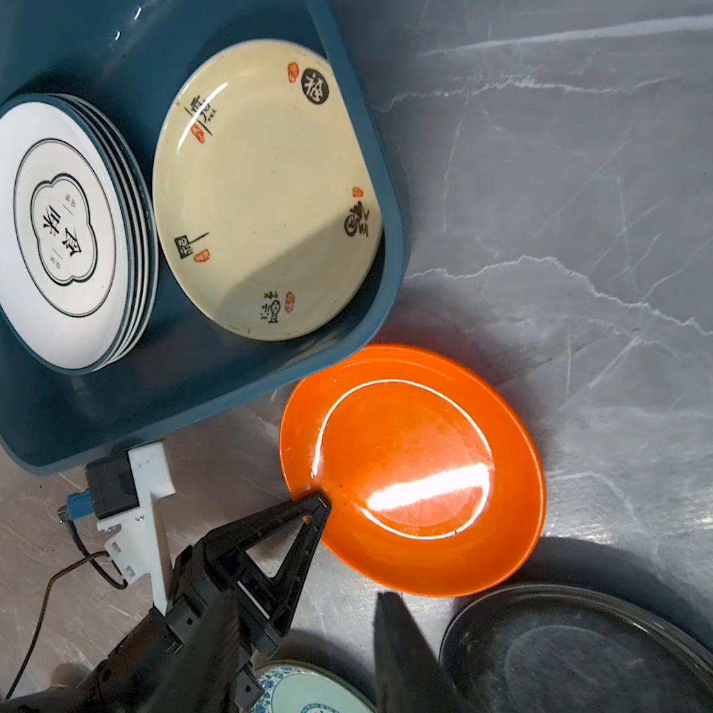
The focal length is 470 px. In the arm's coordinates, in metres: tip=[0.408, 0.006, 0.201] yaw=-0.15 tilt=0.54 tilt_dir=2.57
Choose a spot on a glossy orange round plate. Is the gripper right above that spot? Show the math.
Glossy orange round plate: at (400, 435)
Spot straight below the gripper: (459, 377)
Gap right in the image ≈ -0.032 m
Gap up in the image ≈ -0.041 m
Image right, in the arm's axes = (cos(yaw), sin(yaw)) = (cos(-0.15), sin(-0.15)) = (0.989, -0.149)
Image up, in the arm's axes = (-sin(yaw), cos(yaw)) = (0.149, 0.989)
Move = gap right × image right + gap up × image up = -0.032 × (0.989, -0.149) + (-0.041) × (0.149, 0.989) = (-0.038, -0.036) m
New position = tip + move = (0.408, 0.006) + (-0.038, -0.036) = (0.370, -0.030) m
Length of the move = √((-0.038)² + (-0.036)²) = 0.052 m
Lined up (within 0.02 m)? 0.052 ≥ 0.02, so no
